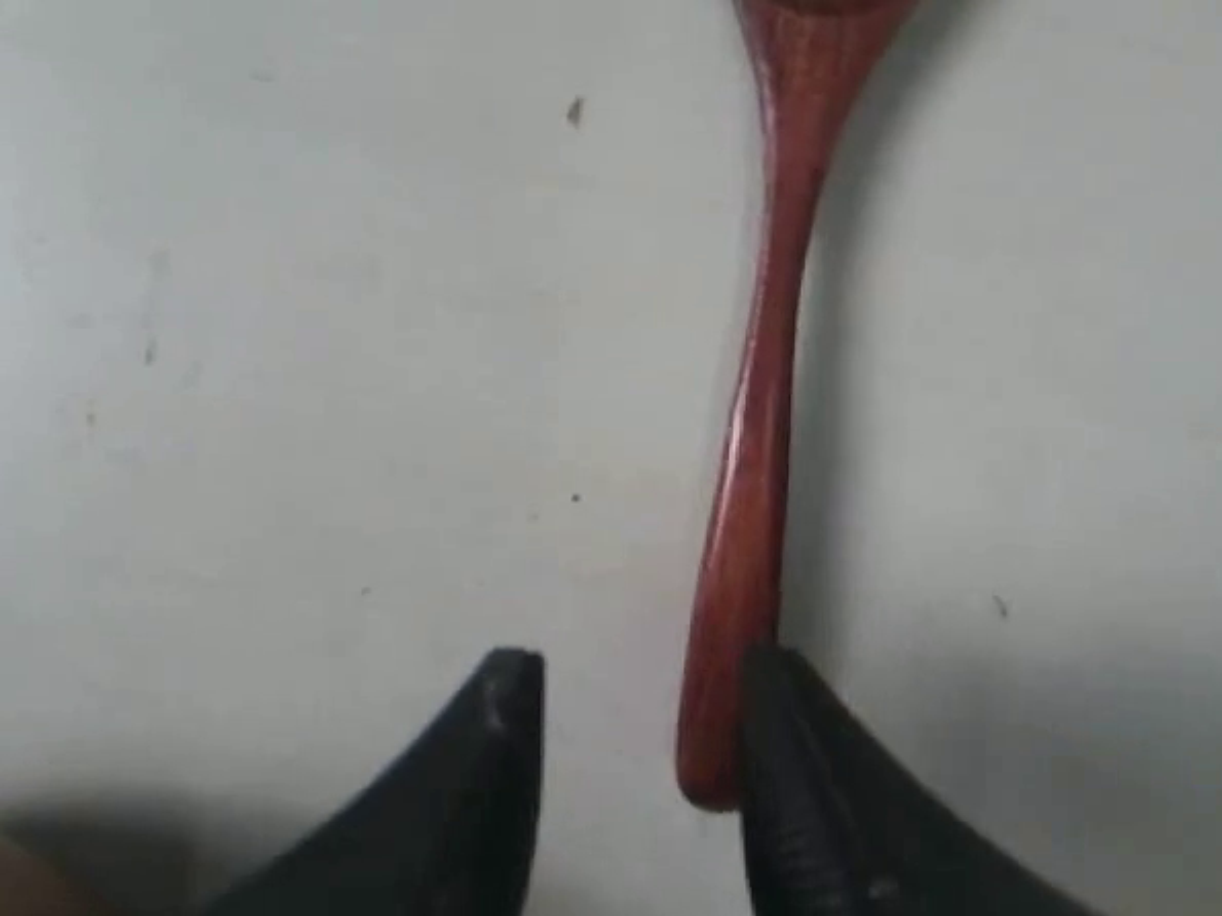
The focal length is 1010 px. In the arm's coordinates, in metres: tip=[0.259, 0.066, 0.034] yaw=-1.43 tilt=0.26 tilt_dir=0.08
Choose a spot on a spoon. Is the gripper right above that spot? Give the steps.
Spoon: at (814, 50)
Going straight down, the gripper lands at: (641, 614)
Error right in the image ≈ 0.025 m
Error up in the image ≈ 0.090 m
Image right, in the arm's axes = (cos(yaw), sin(yaw)) = (cos(-1.43), sin(-1.43)) = (0.140, -0.990)
Image up, in the arm's axes = (-sin(yaw), cos(yaw)) = (0.990, 0.140)
Move = error right × image right + error up × image up = 0.025 × (0.140, -0.990) + 0.090 × (0.990, 0.140) = (0.093, -0.012) m
Target = tip + move = (0.259, 0.066) + (0.093, -0.012) = (0.352, 0.054) m
Distance to move = √(0.093² + (-0.012)²) = 0.094 m
Lined up (within 0.02 m)? 0.094 ≥ 0.02, so no
